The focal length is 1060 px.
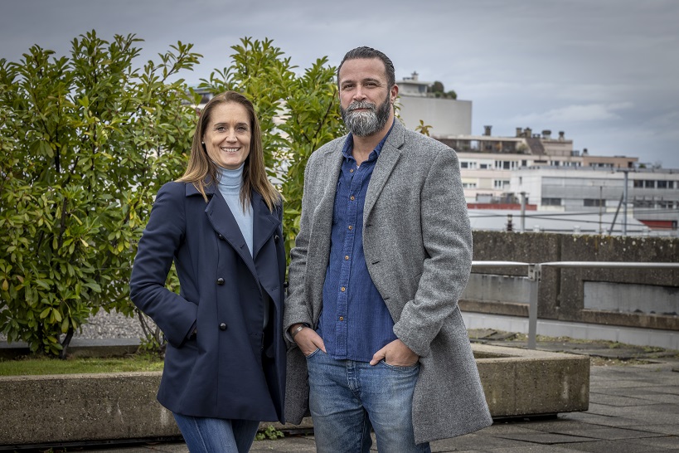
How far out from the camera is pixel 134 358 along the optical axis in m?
7.67

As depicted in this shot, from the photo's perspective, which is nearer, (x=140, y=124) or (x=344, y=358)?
(x=344, y=358)

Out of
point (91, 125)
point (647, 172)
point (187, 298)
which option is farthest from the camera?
point (647, 172)

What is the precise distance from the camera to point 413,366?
3.84 m

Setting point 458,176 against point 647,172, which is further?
point 647,172

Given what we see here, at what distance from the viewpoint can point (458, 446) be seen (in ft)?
22.3

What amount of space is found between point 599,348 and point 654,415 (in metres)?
4.93

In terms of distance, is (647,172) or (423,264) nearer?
(423,264)

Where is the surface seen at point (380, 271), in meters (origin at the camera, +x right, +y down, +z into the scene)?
(0.15, 0.16, 3.81)

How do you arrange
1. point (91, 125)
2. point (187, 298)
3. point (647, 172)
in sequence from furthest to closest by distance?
point (647, 172), point (91, 125), point (187, 298)

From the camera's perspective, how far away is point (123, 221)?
24.0 feet

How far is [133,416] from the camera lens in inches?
245

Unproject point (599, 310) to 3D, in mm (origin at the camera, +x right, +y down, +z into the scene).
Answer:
(3487, 1127, 14242)

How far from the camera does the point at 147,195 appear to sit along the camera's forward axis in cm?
731

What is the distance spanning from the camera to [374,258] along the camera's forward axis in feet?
12.6

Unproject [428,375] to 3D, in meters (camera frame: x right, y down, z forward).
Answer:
(0.32, 0.53, 3.82)

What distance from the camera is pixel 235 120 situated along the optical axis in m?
4.00

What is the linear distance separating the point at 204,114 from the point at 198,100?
3814 mm

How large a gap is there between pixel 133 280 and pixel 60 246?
11.7 feet

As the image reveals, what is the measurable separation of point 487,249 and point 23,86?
10133 mm

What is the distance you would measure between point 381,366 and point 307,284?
442 millimetres

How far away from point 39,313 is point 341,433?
3745mm

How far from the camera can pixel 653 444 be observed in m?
6.98
